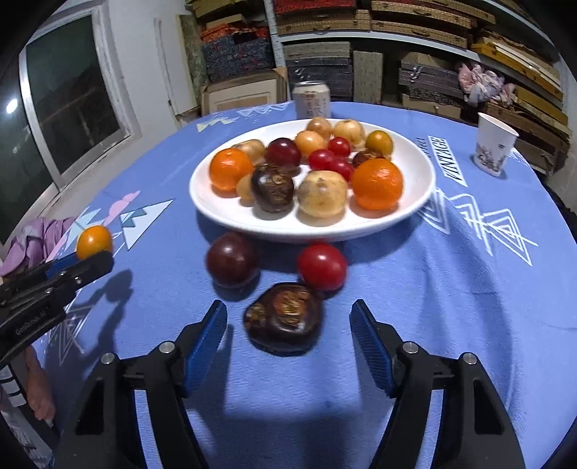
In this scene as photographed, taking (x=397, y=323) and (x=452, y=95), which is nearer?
(x=397, y=323)

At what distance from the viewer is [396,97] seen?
3.320ft

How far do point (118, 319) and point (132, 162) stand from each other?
1.329m

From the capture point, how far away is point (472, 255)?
133 millimetres

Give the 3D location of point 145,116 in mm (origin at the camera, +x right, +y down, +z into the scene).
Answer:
(-901, -807, 988)

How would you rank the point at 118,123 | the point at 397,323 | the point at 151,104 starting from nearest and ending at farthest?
the point at 397,323
the point at 118,123
the point at 151,104

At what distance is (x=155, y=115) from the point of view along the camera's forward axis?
1.045m

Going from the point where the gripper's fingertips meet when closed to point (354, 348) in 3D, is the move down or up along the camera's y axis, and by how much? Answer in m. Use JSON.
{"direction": "down", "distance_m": 0.024}

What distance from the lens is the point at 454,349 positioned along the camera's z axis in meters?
0.098

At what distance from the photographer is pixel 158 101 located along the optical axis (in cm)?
101.8

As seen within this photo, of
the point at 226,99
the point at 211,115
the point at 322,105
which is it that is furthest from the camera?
the point at 226,99

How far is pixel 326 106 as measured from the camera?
0.334 meters

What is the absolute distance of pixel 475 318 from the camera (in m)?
0.107

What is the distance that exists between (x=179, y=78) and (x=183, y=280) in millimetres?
1622

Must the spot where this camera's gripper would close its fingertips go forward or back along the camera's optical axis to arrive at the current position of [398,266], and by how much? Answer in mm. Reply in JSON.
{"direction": "forward", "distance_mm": 22}

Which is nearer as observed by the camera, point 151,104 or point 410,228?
point 410,228

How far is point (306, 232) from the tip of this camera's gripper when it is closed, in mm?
46

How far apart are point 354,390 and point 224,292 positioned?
0.112 m

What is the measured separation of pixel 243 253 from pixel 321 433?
0.117 m

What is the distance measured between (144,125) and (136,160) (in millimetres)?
960

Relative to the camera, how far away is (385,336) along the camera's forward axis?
7.7 centimetres

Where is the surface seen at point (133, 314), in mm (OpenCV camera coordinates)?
(-136, 59, 151)

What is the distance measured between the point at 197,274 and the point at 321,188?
12.1 cm

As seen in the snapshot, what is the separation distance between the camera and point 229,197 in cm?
22.2

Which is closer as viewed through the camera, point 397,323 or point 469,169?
point 397,323

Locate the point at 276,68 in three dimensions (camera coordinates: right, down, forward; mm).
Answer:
(-81, -1044, 994)

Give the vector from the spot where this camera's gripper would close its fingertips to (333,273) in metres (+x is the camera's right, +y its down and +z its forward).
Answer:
(0.025, -0.020, 0.005)
